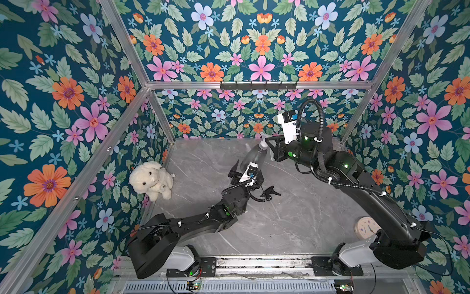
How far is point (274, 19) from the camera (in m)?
0.735
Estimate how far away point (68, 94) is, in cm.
56.6
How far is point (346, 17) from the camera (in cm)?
73.4
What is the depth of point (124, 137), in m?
0.821
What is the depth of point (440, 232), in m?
0.647
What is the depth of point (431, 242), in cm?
67.8
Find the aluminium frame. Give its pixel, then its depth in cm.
(73, 189), 55.1 cm
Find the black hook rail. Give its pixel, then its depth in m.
(281, 86), 0.936 m
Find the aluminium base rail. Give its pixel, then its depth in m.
(256, 267), 0.764 m
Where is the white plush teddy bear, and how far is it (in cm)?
(149, 178), 83.5 cm
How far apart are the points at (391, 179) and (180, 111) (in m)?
1.199
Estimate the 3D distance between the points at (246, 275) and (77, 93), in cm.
90.5
